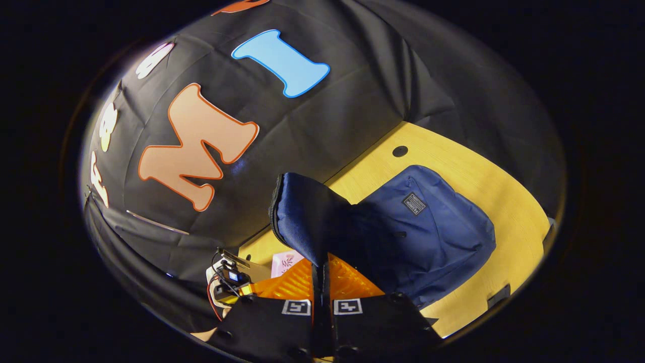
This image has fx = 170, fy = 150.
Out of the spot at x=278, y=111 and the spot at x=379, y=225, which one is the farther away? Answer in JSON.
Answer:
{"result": "spot at x=278, y=111"}
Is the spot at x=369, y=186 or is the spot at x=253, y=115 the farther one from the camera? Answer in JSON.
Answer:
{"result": "spot at x=369, y=186"}
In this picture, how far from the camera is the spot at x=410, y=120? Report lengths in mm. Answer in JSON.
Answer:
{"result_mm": 546}
